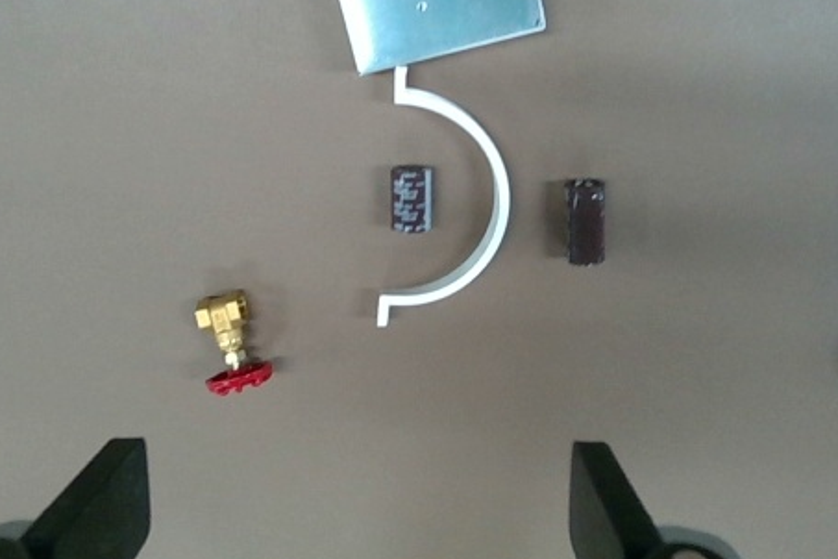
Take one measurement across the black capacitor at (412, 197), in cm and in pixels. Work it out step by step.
Actual size: about 4.9 cm
Endpoints: (412, 165), (412, 232)
Size in the image = 232 - 165 = 67 px
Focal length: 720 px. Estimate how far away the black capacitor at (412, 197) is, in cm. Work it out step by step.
Distance = focal length * actual size / size in the image = 720 * 4.9 / 67 = 52.7 cm
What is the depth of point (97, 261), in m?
0.560
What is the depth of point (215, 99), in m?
0.529
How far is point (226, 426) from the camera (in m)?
0.601
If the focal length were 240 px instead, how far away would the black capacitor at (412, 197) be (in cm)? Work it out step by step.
Distance = focal length * actual size / size in the image = 240 * 4.9 / 67 = 17.6 cm
